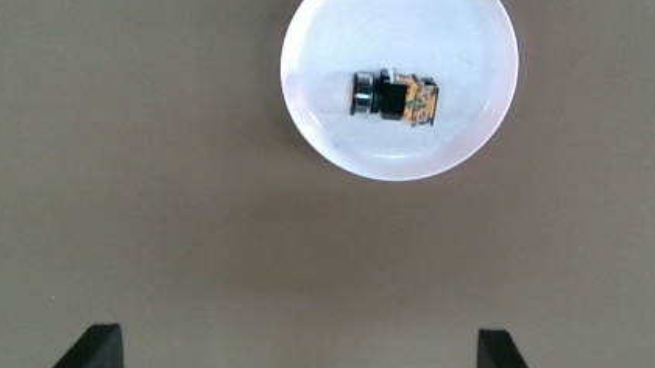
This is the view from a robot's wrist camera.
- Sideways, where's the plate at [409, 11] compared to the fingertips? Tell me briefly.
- Something like 2.5 inches right.
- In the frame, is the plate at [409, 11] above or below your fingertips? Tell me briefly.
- The plate at [409, 11] appears above the fingertips in the frame.
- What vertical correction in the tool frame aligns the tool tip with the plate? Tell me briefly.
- 4.4 inches up relative to the gripper axis.
